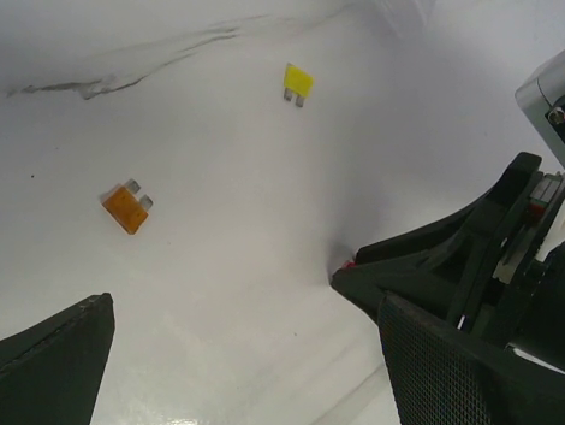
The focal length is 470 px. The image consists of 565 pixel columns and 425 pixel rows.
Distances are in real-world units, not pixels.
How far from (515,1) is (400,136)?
0.243 metres

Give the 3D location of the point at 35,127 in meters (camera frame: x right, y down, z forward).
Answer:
(-0.099, -0.034, 0.183)

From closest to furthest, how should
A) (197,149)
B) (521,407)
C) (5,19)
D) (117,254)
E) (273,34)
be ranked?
(521,407), (5,19), (117,254), (197,149), (273,34)

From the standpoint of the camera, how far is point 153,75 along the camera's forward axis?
219 millimetres

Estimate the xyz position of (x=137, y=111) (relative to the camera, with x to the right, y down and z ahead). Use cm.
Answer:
(-6.6, -4.6, 21.3)

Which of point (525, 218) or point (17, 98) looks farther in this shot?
point (525, 218)

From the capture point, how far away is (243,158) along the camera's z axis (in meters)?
0.255

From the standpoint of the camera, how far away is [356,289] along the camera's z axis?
28.5 cm

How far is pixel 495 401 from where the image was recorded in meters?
0.074

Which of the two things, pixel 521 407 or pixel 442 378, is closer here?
pixel 521 407

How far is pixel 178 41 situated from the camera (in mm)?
228

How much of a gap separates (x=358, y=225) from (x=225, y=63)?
14.0 cm

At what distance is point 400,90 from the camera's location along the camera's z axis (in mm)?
355

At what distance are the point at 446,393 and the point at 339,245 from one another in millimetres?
214

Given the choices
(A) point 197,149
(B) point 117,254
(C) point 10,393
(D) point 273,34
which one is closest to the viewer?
(C) point 10,393

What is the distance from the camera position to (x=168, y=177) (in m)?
0.224

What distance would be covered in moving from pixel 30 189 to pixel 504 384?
0.176 metres

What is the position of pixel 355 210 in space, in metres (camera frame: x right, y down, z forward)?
(0.048, -0.001, 0.320)

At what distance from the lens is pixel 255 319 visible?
0.260 metres

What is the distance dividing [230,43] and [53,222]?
0.425 ft

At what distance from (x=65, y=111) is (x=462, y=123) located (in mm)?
334

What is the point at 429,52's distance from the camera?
38.1cm

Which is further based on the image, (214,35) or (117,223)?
(214,35)
